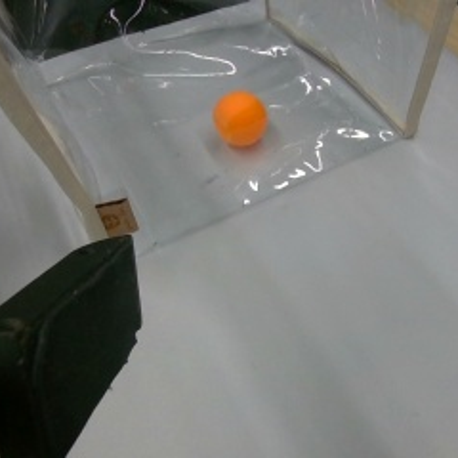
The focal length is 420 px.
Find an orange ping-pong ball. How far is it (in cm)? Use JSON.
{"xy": [239, 111], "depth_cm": 29.7}
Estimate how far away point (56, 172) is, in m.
0.18
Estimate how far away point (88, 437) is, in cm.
21.2
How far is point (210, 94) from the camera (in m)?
0.35
